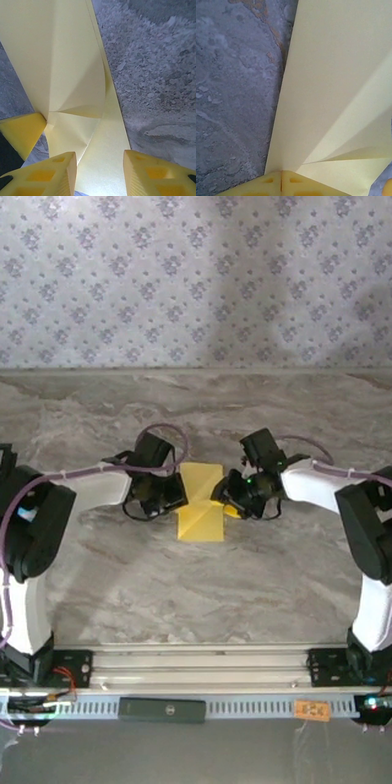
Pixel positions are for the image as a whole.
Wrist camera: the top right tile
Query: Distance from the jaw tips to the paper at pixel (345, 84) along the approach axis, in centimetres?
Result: 2.7 centimetres.
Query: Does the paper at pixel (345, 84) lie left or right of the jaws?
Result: Right.
